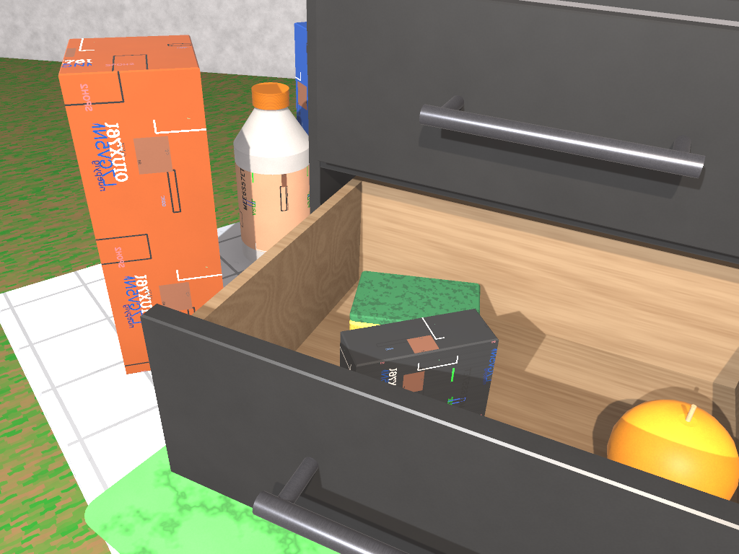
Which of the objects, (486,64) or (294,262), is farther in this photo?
(294,262)

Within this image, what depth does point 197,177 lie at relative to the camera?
39.1cm

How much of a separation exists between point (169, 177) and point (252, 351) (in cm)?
14.9

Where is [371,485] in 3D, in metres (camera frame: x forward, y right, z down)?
(0.299, 0.001, 0.096)

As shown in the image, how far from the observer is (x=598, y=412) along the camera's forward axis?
0.423 metres

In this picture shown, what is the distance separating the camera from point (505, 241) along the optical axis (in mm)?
466

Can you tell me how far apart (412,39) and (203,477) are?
0.273 meters

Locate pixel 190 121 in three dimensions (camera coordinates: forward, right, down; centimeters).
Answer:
(37.2, -10.3, -8.9)

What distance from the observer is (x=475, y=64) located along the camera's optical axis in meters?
0.361

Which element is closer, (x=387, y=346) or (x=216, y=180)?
(x=387, y=346)

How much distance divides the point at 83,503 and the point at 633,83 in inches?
48.04

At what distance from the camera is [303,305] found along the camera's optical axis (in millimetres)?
455

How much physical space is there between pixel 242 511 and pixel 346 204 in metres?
0.224

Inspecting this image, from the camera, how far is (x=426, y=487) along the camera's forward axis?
28.3 centimetres

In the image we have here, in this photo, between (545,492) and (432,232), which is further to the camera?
(432,232)

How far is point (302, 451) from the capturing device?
309 mm

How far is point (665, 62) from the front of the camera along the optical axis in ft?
1.051
